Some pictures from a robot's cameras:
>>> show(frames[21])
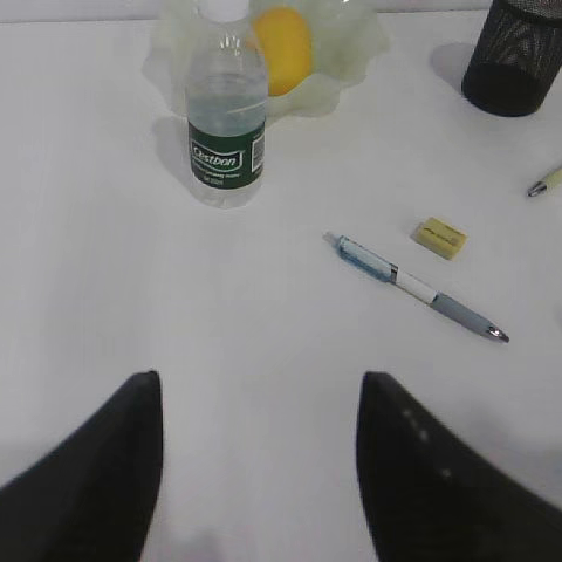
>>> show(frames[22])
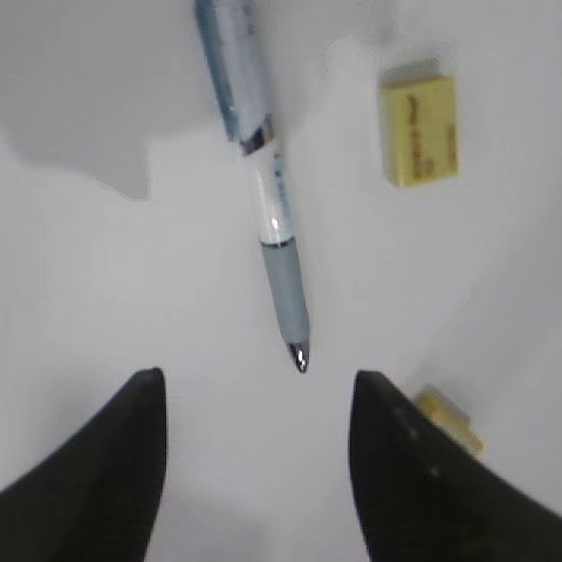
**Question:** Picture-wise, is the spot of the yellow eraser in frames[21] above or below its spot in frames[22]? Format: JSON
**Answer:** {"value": "below"}

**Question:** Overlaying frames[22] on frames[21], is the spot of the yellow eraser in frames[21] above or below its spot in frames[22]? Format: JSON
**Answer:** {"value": "below"}

